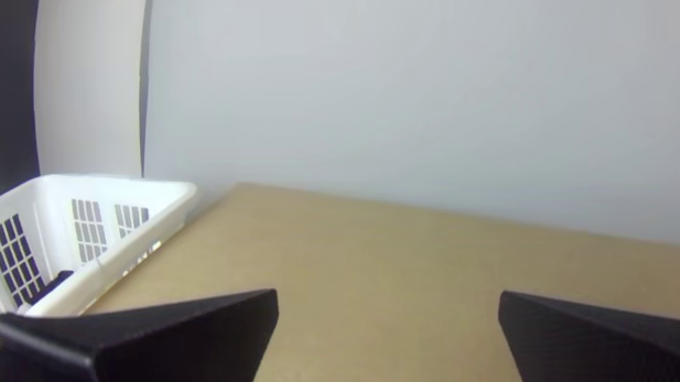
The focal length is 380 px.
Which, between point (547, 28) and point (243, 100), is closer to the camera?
point (547, 28)

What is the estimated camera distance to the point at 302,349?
26.5cm

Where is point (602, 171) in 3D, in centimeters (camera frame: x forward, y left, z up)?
(65.4, -54.1, 4.6)

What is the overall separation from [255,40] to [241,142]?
0.743 ft

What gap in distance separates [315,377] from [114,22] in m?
1.015

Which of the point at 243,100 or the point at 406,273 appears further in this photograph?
the point at 243,100

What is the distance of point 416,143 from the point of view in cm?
73.9

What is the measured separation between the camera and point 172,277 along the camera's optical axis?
1.097ft

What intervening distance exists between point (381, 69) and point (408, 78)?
54 millimetres

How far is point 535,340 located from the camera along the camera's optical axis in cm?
7.8

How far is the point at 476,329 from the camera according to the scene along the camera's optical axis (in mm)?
294

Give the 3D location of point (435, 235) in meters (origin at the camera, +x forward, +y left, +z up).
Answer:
(0.469, -0.121, -0.056)

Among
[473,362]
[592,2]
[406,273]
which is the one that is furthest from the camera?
[592,2]

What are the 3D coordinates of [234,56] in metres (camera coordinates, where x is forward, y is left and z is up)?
(0.773, 0.236, 0.292)

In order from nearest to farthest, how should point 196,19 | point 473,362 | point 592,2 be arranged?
point 473,362 < point 592,2 < point 196,19

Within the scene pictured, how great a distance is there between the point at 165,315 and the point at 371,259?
1.135 feet

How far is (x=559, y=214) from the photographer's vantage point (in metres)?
0.705

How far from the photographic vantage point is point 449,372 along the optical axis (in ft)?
0.812

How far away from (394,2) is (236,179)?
514 millimetres

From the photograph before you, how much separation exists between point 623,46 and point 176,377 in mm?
847

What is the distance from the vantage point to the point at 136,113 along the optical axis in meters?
0.879

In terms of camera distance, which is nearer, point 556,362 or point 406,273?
point 556,362

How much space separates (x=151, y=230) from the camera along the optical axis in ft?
1.240
